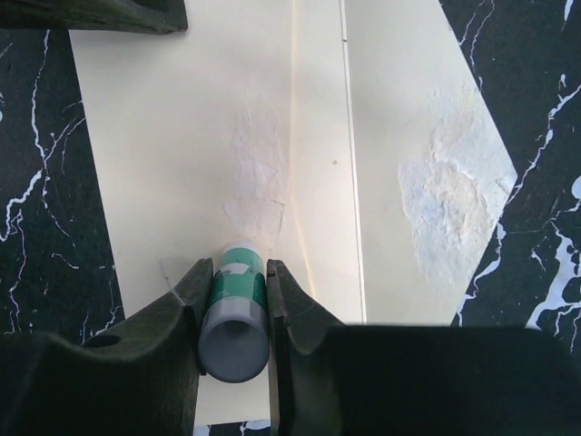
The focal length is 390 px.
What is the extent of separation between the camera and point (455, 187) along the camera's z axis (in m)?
0.176

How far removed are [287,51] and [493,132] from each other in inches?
3.67

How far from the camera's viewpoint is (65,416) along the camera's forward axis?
3.9 centimetres

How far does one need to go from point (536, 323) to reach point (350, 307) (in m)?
0.089

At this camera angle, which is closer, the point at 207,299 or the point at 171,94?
the point at 207,299

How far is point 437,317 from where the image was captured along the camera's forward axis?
0.188 m

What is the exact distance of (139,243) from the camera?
0.556 feet

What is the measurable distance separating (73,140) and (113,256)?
0.053m

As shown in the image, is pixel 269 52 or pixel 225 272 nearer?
pixel 225 272

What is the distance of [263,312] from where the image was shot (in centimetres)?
11.4

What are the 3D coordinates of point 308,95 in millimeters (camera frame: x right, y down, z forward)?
(7, -50, 163)

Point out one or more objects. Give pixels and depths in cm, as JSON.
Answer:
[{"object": "envelope", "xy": [174, 136], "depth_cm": 16.2}]

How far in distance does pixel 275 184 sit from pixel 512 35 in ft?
0.371

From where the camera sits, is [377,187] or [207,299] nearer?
[207,299]

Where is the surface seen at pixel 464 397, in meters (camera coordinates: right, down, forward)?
(0.013, 0.014, 0.031)

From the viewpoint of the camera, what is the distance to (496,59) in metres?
0.167

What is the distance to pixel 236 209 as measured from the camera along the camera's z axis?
0.170 m

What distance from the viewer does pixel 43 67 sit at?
0.153m
